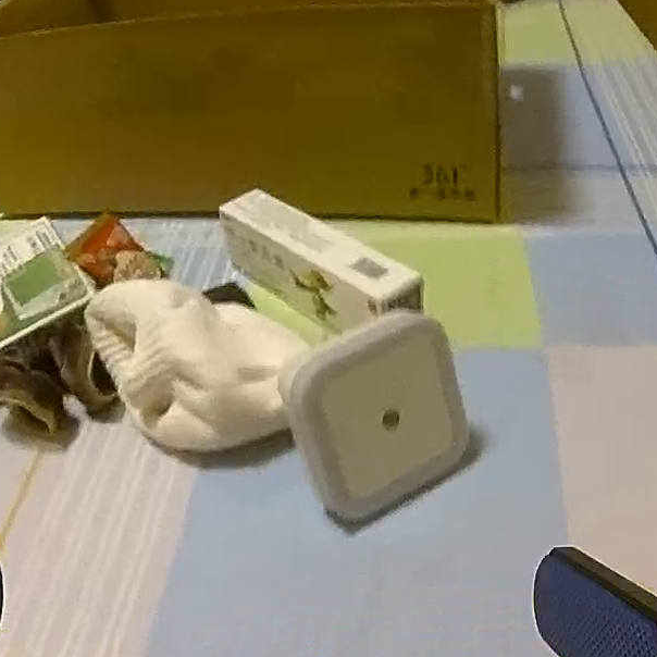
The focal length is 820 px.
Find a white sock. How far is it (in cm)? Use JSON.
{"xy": [201, 373], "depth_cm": 32.0}
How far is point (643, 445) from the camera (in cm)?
31.1
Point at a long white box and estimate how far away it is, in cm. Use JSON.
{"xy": [321, 261], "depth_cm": 37.5}
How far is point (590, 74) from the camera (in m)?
0.59
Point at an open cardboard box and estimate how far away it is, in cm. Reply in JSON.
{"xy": [239, 85], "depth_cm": 42.8}
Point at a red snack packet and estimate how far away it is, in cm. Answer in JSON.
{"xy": [114, 250], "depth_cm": 41.3}
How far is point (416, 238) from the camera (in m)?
0.45
